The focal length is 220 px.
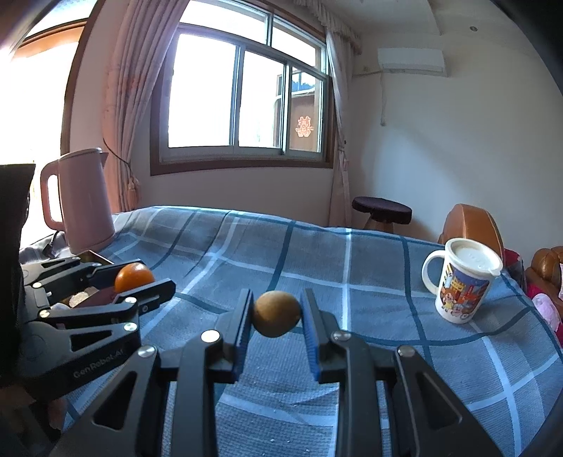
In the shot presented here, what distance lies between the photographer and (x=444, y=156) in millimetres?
1561

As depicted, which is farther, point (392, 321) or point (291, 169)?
point (291, 169)

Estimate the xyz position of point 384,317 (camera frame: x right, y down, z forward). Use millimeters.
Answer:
(140, 98, 236)

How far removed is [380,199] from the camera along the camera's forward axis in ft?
6.852

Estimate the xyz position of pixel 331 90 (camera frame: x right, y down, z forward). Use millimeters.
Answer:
(622, -1648, 1876)

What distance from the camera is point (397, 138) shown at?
74.29 inches

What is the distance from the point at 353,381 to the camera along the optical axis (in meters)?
0.053

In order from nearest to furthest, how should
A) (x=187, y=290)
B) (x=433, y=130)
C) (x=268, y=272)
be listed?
(x=187, y=290), (x=268, y=272), (x=433, y=130)

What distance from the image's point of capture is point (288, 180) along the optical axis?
72.93 inches

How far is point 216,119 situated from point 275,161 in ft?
1.940

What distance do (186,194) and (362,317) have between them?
1257 mm

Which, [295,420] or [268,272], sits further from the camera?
[268,272]

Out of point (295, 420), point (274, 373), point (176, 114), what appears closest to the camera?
point (295, 420)

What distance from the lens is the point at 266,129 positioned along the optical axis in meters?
1.648

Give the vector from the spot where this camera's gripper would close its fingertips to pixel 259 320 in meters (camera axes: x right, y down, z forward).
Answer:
(-0.009, 0.004, -0.027)

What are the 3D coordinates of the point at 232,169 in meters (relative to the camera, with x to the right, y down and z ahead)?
(-0.296, -0.494, 1.414)

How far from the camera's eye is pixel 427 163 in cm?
172.5

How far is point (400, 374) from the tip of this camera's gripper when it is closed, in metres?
0.087

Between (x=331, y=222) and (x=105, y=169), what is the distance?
2.270 m

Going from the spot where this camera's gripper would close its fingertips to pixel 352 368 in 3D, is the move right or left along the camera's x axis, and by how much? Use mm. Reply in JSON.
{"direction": "right", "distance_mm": 24}

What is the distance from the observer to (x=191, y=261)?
13.59 inches

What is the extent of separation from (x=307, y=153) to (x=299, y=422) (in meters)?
2.168

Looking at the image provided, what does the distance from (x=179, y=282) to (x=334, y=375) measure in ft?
0.924

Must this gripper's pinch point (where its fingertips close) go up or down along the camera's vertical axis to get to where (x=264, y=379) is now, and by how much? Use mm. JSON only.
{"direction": "down", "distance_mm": 86}

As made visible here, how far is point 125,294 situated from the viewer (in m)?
0.113

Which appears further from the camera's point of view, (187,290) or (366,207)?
(366,207)

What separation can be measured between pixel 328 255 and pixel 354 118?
2.512m
